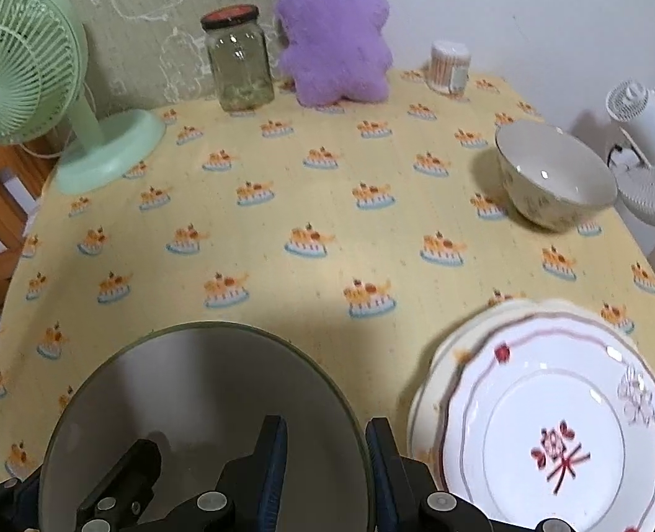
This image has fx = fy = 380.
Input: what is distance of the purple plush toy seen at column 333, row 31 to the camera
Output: 15.8 inches.
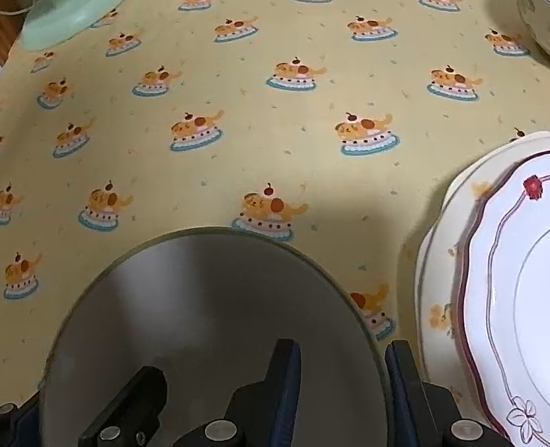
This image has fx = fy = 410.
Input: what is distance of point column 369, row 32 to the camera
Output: 11.8 inches.
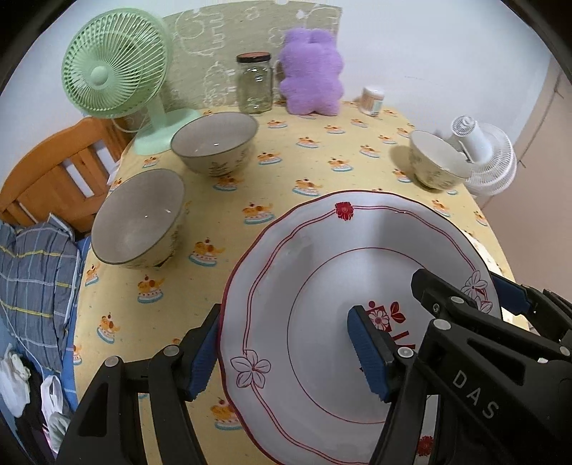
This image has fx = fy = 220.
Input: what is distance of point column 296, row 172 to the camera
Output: 12.5 inches.
